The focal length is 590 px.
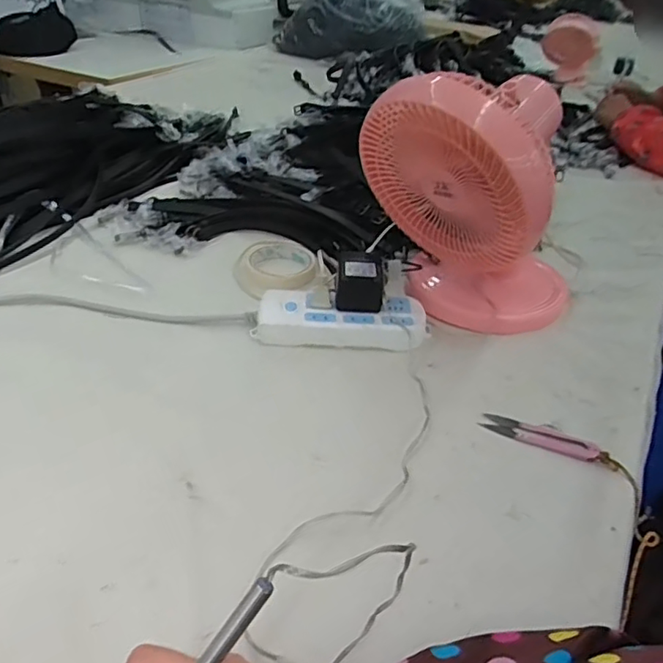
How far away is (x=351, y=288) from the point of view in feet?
2.09

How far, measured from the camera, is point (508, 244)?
1.946 feet

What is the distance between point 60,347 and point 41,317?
0.196ft

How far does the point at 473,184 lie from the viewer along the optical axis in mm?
570

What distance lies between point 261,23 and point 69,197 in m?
1.38

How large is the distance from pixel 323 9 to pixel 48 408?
1.67 m

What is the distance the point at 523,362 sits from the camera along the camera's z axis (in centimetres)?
60.5

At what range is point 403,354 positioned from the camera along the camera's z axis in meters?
0.62

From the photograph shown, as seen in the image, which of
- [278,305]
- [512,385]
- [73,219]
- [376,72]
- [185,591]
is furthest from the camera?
[376,72]

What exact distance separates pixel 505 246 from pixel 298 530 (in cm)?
34.9

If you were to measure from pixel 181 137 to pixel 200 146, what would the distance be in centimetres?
4.9

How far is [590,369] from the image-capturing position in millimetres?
616

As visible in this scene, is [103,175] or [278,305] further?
[103,175]

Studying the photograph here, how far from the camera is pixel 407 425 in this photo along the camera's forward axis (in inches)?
21.43

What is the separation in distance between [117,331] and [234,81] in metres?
1.15

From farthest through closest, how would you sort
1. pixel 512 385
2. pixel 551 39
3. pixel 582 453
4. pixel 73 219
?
pixel 551 39
pixel 73 219
pixel 512 385
pixel 582 453

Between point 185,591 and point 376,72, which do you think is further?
point 376,72

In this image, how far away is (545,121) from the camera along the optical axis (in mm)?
650

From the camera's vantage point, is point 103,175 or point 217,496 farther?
point 103,175

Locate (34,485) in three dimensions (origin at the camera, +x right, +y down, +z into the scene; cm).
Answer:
(-24.4, 12.7, 48.2)

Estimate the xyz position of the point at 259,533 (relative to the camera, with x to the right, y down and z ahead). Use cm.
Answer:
(-5.4, 15.0, 43.5)

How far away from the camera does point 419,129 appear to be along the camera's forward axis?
561mm

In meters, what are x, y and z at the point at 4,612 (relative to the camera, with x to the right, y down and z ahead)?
(-0.219, 0.188, 0.391)
